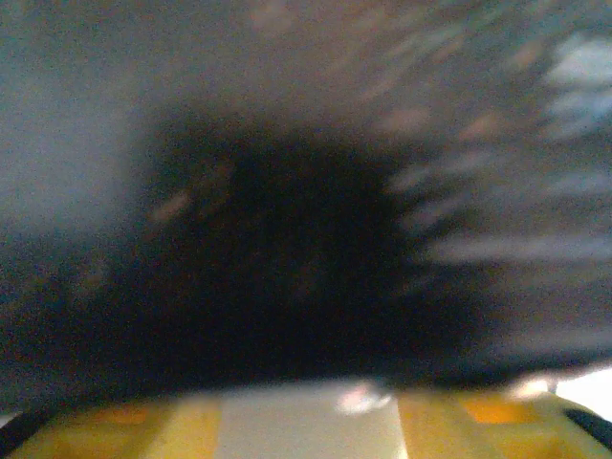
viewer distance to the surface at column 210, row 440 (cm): 8.3
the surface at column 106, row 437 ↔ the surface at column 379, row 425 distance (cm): 6.9
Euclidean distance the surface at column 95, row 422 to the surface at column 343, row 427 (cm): 6.2
